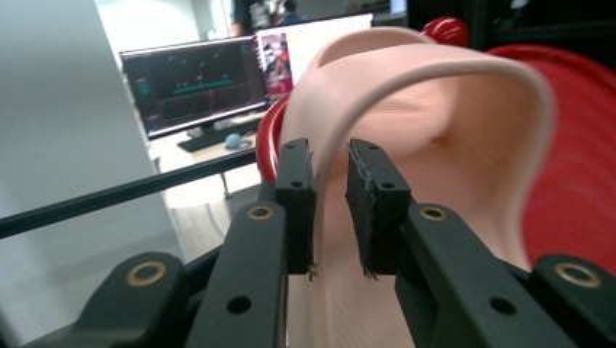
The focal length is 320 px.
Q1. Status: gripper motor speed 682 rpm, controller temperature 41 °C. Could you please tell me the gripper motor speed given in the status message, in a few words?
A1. 682 rpm

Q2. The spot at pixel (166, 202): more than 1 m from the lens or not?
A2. Yes

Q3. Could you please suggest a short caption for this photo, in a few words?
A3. Gripper close to a curved pale pink object

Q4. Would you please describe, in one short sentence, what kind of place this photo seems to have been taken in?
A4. It appears to be an indoor office or lab with computer monitors on a desk.

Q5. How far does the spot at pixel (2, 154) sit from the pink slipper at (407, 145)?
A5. ~1.49 m

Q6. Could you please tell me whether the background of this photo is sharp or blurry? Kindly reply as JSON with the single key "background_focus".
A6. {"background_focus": "blurry"}

